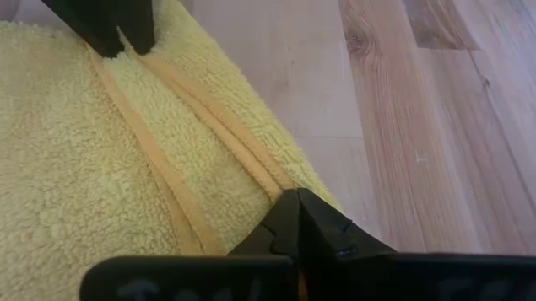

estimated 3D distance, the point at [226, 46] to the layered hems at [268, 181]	77 mm.
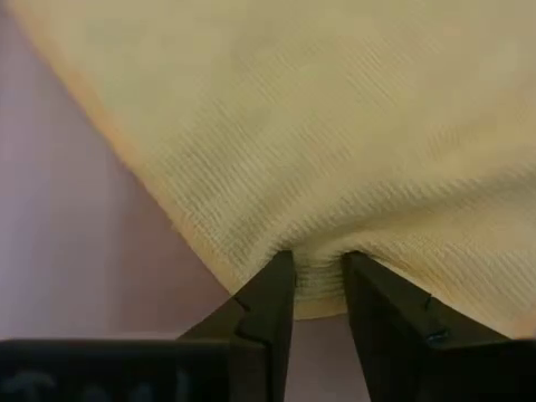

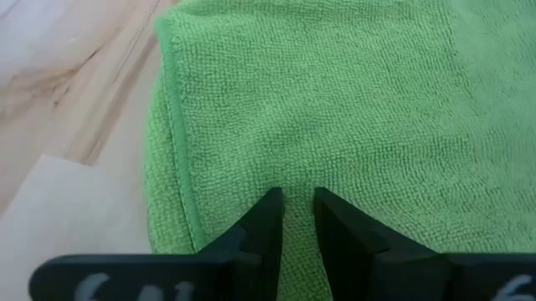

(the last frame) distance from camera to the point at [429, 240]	98 mm.
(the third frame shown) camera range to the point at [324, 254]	88 mm.
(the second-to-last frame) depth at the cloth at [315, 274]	100 mm.
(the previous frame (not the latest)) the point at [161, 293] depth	97 mm.
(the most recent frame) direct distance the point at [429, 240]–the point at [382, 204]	22 mm.
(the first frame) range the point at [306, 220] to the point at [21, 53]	146 mm.
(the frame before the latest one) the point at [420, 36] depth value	110 mm.
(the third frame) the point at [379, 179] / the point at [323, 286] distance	44 mm.
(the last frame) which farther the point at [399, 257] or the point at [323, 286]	The point at [323, 286].
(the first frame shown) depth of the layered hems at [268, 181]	110 mm.
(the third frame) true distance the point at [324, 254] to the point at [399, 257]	37 mm.
